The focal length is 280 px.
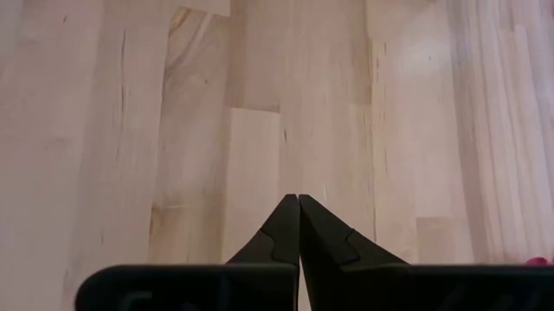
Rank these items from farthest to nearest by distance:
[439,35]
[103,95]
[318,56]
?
[439,35] → [318,56] → [103,95]

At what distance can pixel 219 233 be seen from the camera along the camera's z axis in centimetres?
20.6

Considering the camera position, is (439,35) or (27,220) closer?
(27,220)

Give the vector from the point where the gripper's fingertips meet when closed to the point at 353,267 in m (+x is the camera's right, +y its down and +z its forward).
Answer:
(0.006, 0.004, -0.052)

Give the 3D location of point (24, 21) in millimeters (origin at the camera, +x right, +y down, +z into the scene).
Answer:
(-166, -91, 186)

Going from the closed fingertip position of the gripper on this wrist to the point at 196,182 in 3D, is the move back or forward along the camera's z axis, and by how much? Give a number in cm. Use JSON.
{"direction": "forward", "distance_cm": 9.7}

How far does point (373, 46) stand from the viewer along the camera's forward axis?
28.1 cm

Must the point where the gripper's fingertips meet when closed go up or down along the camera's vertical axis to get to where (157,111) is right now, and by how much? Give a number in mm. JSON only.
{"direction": "up", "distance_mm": 53}

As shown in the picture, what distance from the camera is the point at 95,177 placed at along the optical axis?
18.5 cm

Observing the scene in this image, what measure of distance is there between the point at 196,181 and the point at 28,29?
0.491 ft

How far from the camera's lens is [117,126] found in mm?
194

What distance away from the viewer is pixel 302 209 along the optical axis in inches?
3.59

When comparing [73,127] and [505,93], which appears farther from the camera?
[505,93]

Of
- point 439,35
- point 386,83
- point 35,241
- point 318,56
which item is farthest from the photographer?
point 439,35

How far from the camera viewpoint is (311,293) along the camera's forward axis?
8.5 centimetres

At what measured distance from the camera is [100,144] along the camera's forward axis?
18.9 cm

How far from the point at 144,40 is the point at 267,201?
0.154 metres

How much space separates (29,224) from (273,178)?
0.525 ft

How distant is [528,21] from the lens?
1.232 ft

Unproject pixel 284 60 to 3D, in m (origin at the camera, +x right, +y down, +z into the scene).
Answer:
(0.009, -0.085, 0.245)

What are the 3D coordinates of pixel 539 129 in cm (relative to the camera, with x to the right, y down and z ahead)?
(33.1, -3.6, 34.8)

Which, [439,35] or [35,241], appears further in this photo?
[439,35]

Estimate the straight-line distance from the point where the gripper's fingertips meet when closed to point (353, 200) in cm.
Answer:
15.0

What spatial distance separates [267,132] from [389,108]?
13.0 centimetres

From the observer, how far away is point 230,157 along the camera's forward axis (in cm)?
21.7

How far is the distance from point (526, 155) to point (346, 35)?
265mm

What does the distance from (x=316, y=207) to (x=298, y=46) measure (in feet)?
0.648
